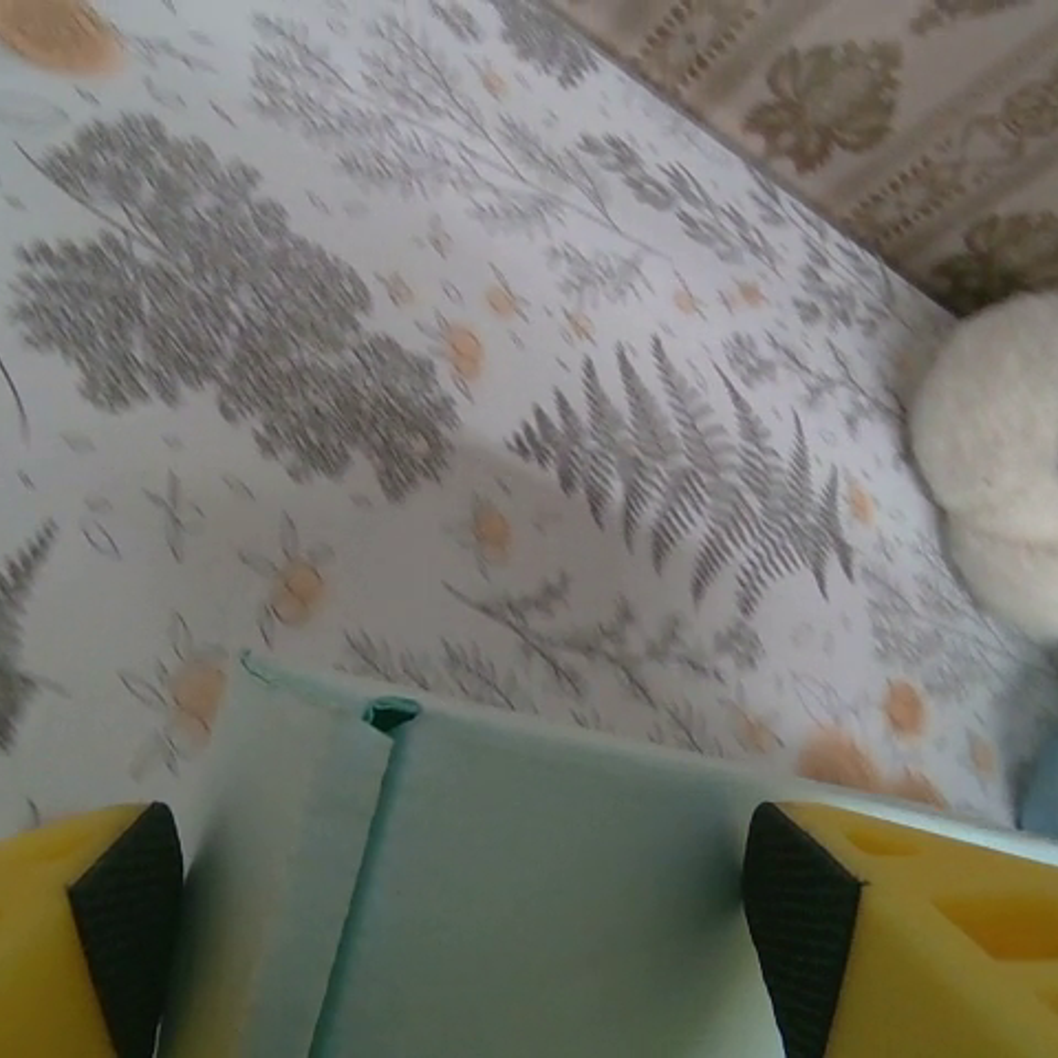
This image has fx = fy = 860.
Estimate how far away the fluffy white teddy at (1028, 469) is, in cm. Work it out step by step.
Real span ≈ 13.8 cm
Opposite edges: (1028, 296), (1028, 635)
Span in the image = 635 - 296 = 339 px
Distance from the camera = focal length * real span / span in the image = 860 * 13.8 / 339 = 35.0 cm
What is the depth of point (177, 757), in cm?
18.8
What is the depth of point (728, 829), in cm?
9.5
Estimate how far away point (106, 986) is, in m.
0.07
